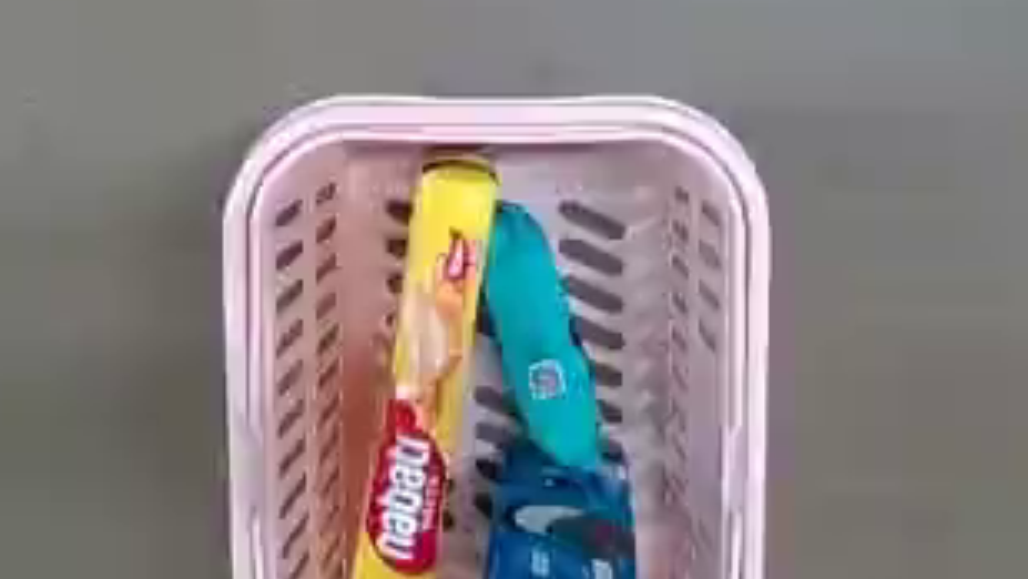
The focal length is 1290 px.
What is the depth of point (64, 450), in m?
0.633
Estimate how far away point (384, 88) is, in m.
0.616
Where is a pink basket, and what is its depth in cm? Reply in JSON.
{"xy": [643, 194], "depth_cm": 61.8}
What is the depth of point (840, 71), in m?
0.615
